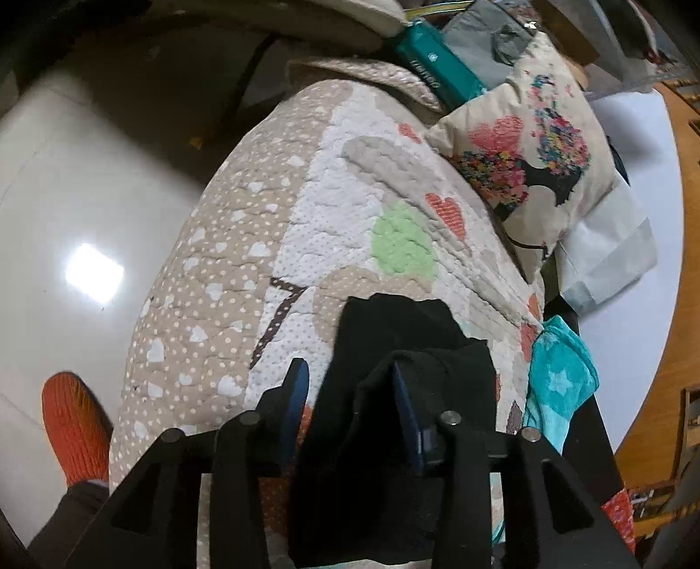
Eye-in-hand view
* **camera distance the spot at (544, 366) minus the quilted bed cover @ (245, 244) (inches):** 9
* **camera distance the spot at (320, 225) minus the spot at (231, 381) (inches):** 2
* **camera distance the floral cushion @ (529, 159) minus the spot at (347, 299) (inches):** 5
* **camera distance the spot at (163, 122) minus the spot at (409, 257) (inches):** 7
* **camera distance the turquoise star-print towel @ (560, 377) minus the spot at (154, 412) (inches):** 10
